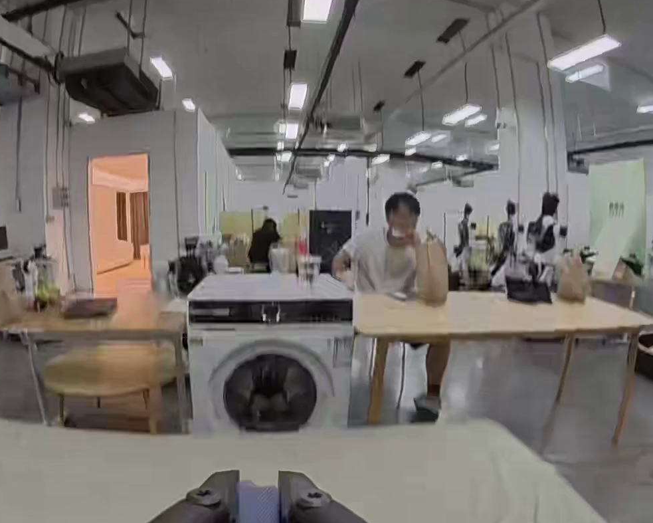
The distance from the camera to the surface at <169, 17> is four hundred eighty-four centimetres.
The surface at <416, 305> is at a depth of one hundred seventy-two centimetres.
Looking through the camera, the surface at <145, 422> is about one hundred seventy-eight centimetres away.
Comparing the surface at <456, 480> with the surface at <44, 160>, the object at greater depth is the surface at <44, 160>.
